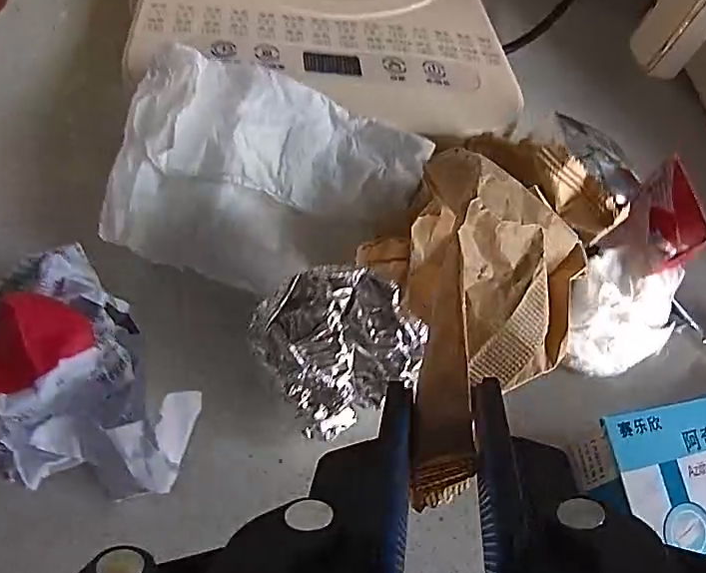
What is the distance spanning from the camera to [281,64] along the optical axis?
8.93 inches

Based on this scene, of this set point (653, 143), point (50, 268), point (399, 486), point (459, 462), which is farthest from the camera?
point (653, 143)

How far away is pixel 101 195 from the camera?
0.692 feet

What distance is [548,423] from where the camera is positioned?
0.662 feet

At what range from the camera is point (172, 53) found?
0.610 feet

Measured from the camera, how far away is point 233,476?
0.17m

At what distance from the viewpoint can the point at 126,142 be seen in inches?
7.09

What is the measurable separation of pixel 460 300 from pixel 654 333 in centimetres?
12.0

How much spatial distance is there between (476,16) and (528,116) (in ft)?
0.19

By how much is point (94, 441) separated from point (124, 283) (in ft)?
0.24

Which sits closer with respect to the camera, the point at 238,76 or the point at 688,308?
the point at 238,76

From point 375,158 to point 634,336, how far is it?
11.0 centimetres

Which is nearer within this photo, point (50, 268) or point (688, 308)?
point (50, 268)

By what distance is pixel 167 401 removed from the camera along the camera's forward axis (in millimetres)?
146

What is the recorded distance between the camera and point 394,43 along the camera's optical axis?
0.25 m

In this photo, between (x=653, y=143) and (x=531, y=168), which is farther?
(x=653, y=143)

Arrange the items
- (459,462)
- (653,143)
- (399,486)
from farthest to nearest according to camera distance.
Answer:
(653,143) > (459,462) > (399,486)

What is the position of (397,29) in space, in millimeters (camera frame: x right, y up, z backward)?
(18, 114, -257)

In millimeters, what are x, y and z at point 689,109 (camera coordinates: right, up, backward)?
(211, 111, -335)

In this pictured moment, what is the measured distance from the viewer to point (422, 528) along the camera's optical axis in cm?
17.5

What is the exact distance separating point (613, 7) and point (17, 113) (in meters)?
0.39

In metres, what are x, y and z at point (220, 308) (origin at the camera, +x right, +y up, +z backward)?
(-0.044, -0.008, -0.200)

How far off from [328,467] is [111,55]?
22.7cm
